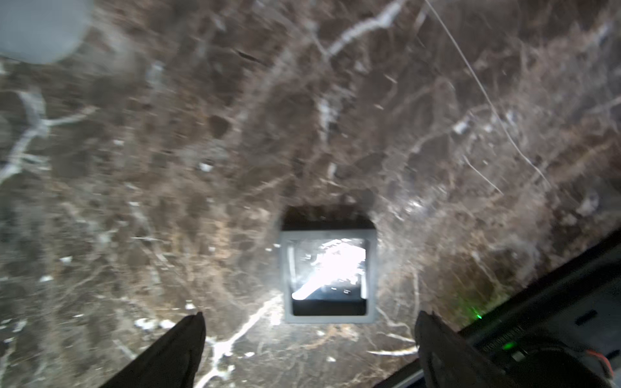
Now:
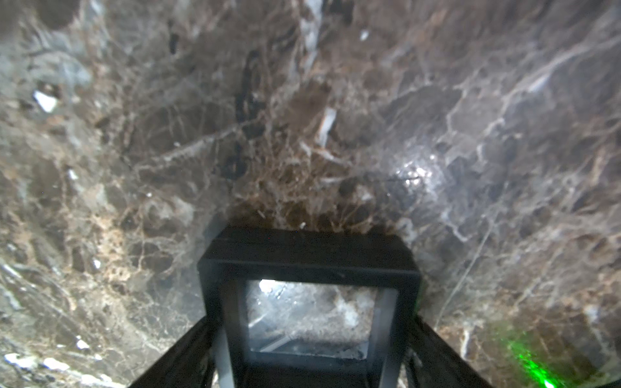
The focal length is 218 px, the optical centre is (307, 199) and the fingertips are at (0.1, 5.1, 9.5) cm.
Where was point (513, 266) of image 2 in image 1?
[429, 232]
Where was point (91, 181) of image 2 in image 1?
[219, 202]
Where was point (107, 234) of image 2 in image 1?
[221, 231]
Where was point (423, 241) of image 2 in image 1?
[383, 222]
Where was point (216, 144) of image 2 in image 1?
[282, 181]
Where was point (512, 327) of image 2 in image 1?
[438, 268]
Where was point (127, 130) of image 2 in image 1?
[241, 177]
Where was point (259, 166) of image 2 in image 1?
[302, 190]
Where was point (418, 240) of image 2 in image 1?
[380, 221]
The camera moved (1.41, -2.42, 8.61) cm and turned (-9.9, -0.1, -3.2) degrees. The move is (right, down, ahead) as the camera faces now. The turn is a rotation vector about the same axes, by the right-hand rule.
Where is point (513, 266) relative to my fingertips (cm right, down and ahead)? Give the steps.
Match in image 1: (429, 232)
Lens distortion: small
Without the rotation = (429, 232) rotated by (9.9, 0.1, 3.2) degrees = (427, 201)
Parallax in x = 427 - 513 = -86 px
Pixels from centre = 427 - 307 = 120 px
Depth = (focal length * move right - pixels from centre * move ahead) / parallax = (218 * 1.41 - 120 * 8.61) / (-86) = (307.38 - 1033.2) / (-86) = -725.82 / (-86) = 8.4 cm
Right of the camera: about 8.0 cm
Down from the camera: about 2.4 cm
Offset = (right, down, depth) - fingertips = (8.0, 2.4, 8.4) - (0.1, 5.1, 9.5) = (7.9, -2.7, -1.1) cm
If I closed now, would that point be between the fingertips? no
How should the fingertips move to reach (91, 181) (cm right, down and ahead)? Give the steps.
Match in image 1: (219, 202)
Lens distortion: small
Without the rotation = (219, 202) rotated by (9.9, 0.1, 3.2) degrees = (219, 159)
Parallax in x = 219 - 91 = 128 px
Pixels from centre = 219 - 307 = -88 px
Depth = (focal length * move right - pixels from centre * move ahead) / parallax = (218 * 1.41 - (-88) * 8.61) / 128 = (307.38 - (-757.68)) / 128 = 1065.06 / 128 = 8.3 cm
Right of the camera = (x - centre x) * depth / focal length = (91 - 307) * 8.3 / 218 = -8.2 cm
Down from the camera = (y - centre y) * depth / focal length = (181 - 199) * 8.3 / 218 = -0.7 cm
Offset = (right, down, depth) - fingertips = (-8.2, -0.7, 8.3) - (0.1, 5.1, 9.5) = (-8.3, -5.8, -1.2) cm
If I closed now, would that point be between the fingertips? no
